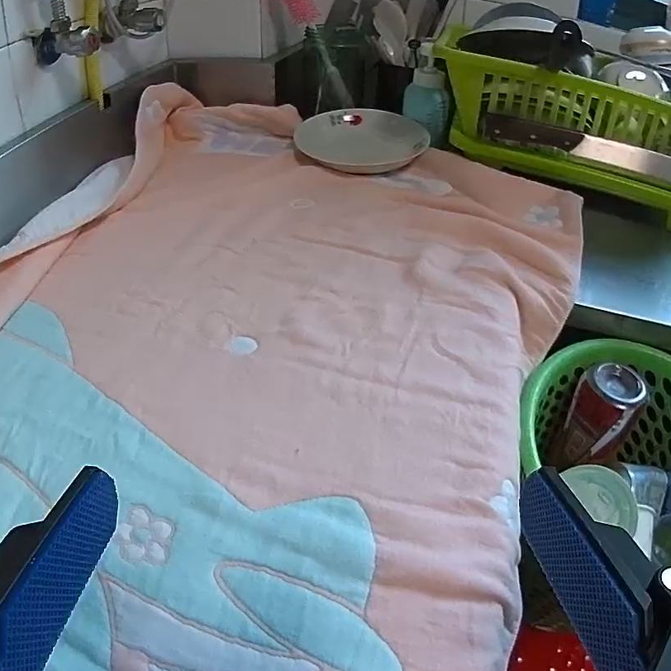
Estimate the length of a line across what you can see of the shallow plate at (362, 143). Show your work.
Physical span: about 18.6 cm
Opposite edges: (292, 141), (430, 141)
Span in the image = 430 - 292 = 138 px
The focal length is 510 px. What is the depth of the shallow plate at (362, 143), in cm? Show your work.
Distance from the camera = focal length * physical span / span in the image = 510 * 18.6 / 138 = 68.7 cm
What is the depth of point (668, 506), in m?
0.404
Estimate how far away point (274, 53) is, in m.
0.694
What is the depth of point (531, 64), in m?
0.502
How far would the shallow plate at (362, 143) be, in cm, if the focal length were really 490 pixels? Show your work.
Distance from the camera = focal length * physical span / span in the image = 490 * 18.6 / 138 = 66.0 cm
